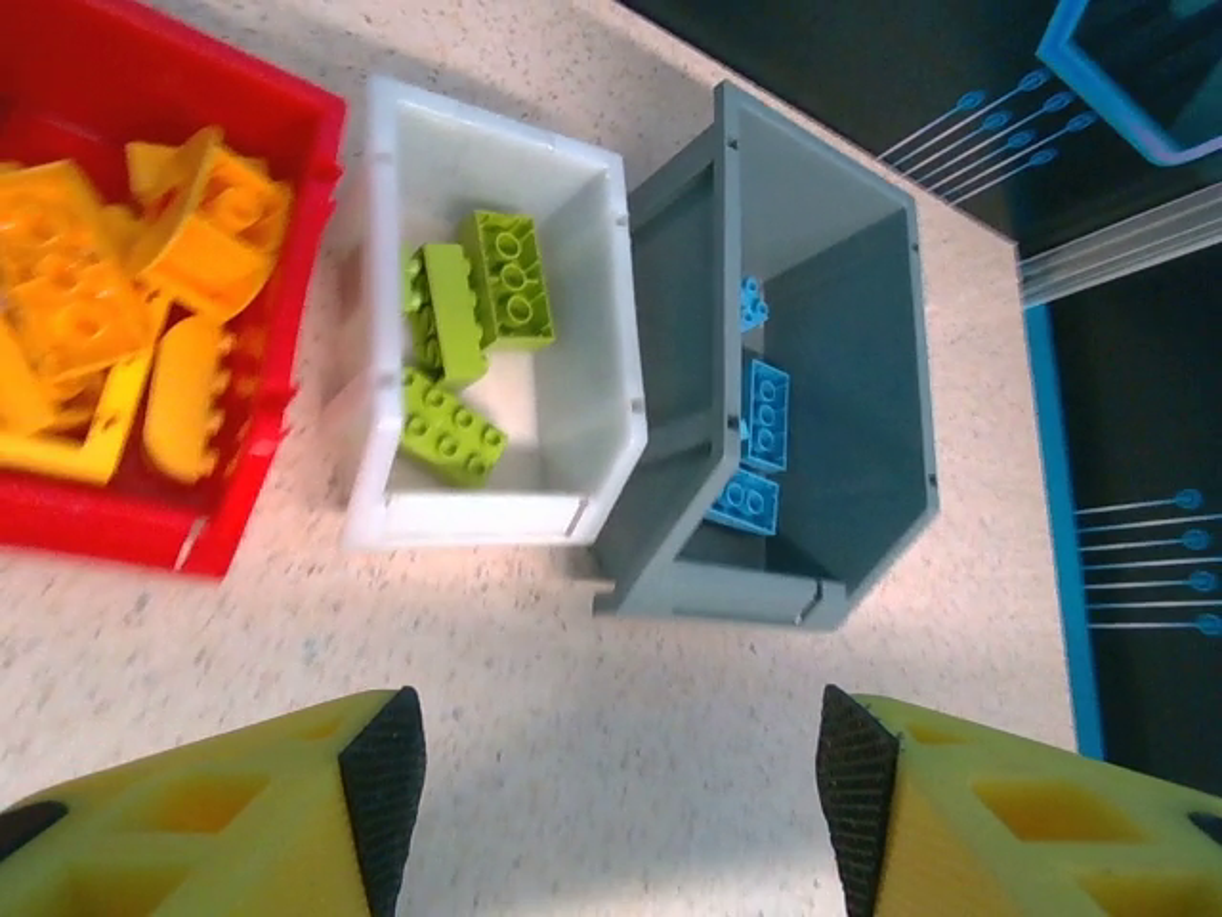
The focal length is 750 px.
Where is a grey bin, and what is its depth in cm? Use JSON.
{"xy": [669, 554], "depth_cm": 32.8}
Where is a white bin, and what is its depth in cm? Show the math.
Location: (487, 516)
Opposite edges: (493, 544), (514, 120)
Apparent size = √((514 - 493)² + (544 - 120)²) = 425 px
Real size ≈ 18.3 cm
Depth = focal length × real size / apparent size = 750 × 18.3 / 425 = 32.3 cm
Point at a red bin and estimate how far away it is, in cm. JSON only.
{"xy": [115, 526], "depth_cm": 24.0}
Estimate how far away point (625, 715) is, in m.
0.385
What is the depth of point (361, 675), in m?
0.315
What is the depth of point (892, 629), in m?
0.524
